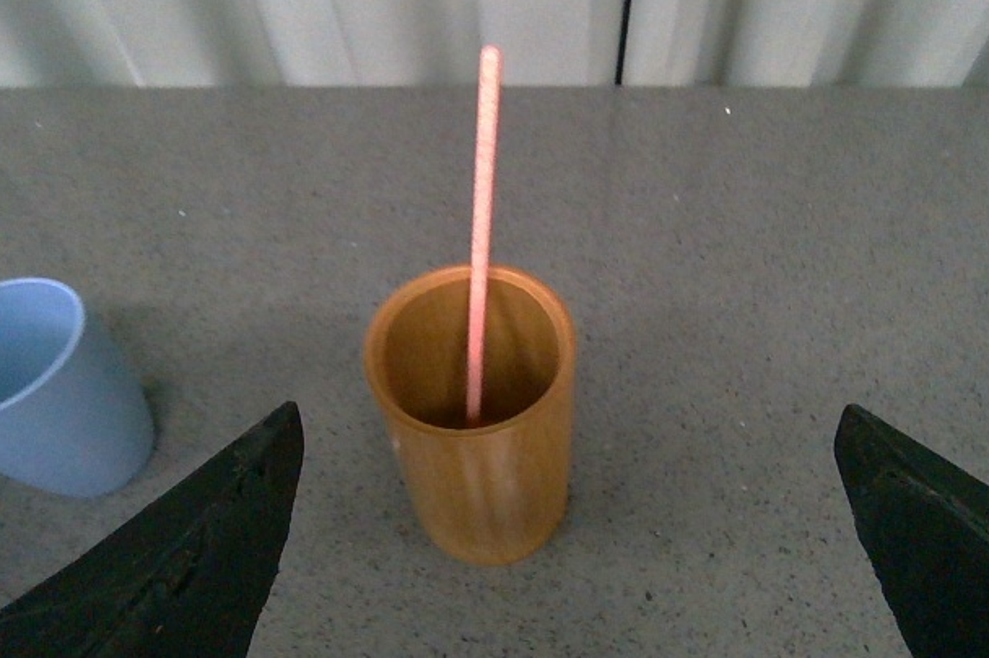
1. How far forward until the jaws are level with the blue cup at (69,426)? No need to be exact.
5 in.
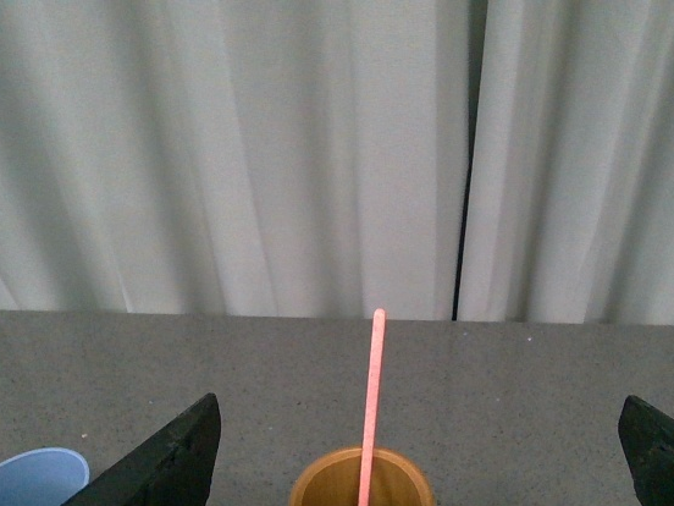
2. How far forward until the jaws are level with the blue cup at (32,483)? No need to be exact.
6 in.
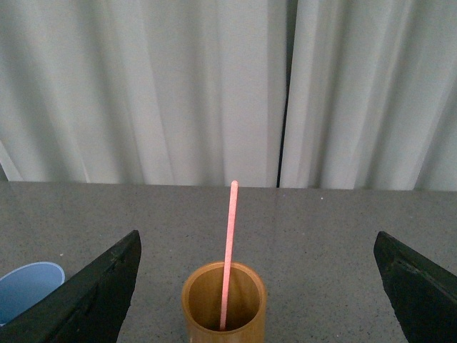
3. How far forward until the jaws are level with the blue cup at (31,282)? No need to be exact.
6 in.
